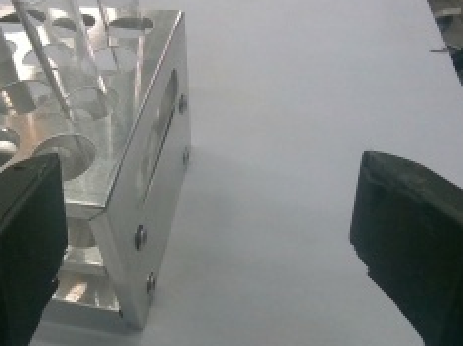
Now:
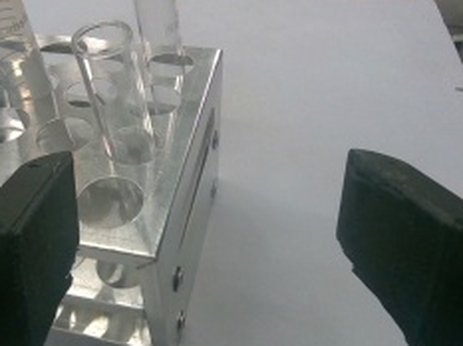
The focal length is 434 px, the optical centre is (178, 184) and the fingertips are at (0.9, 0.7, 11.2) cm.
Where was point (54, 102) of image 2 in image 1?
[12, 67]
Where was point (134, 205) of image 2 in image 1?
[86, 159]
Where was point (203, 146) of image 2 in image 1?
[167, 107]
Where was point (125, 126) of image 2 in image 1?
[79, 83]
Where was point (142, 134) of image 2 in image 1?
[95, 90]
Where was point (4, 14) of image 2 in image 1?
out of view
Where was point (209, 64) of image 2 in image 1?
[169, 25]
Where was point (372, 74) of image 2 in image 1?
[349, 40]
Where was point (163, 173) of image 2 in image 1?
[117, 128]
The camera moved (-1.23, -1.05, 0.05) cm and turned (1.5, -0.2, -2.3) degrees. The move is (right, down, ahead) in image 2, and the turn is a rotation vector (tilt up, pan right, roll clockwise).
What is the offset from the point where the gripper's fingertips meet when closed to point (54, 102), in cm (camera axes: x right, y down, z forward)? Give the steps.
Match in image 1: (12, 67)
Lens distortion: small
Corrected for the turn = (12, 67) rotated by (-1.5, 0.2, 2.3) degrees = (19, 73)
Shift in x = 19 - 54 = -35 px
Pixels from centre = 19 - 178 = -159 px
Depth = (focal length × move right - pixels from centre × move ahead) / shift = (434 × (-1.23) - (-159) × 0.05) / (-35) = (-533.82 - (-7.95)) / (-35) = -525.87 / (-35) = 15.0 cm
Right of the camera = (x - centre x) × depth / focal length = (54 - 178) × 15.0 / 434 = -4.3 cm
Down from the camera = (y - centre y) × depth / focal length = (102 - 184) × 15.0 / 434 = -2.8 cm
From the fingertips = (right, down, depth) - fingertips = (-4.3, -2.8, 15.0) - (0.9, 0.7, 11.2) = (-5.2, -3.5, 3.8) cm
If I closed now, would that point be between the fingertips? no
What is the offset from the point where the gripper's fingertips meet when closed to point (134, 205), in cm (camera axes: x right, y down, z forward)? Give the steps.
Match in image 1: (86, 159)
Lens distortion: small
Corrected for the turn = (86, 159) rotated by (-1.5, 0.2, 2.3) degrees = (89, 167)
Shift in x = 89 - 134 = -45 px
Pixels from centre = 89 - 178 = -89 px
Depth = (focal length × move right - pixels from centre × move ahead) / shift = (434 × (-1.23) - (-89) × 0.05) / (-45) = (-533.82 - (-4.45)) / (-45) = -529.37 / (-45) = 11.8 cm
Right of the camera = (x - centre x) × depth / focal length = (134 - 178) × 11.8 / 434 = -1.2 cm
Down from the camera = (y - centre y) × depth / focal length = (205 - 184) × 11.8 / 434 = 0.6 cm
From the fingertips = (right, down, depth) - fingertips = (-1.2, 0.6, 11.8) - (0.9, 0.7, 11.2) = (-2.1, -0.1, 0.6) cm
If I closed now, would that point be between the fingertips? maybe
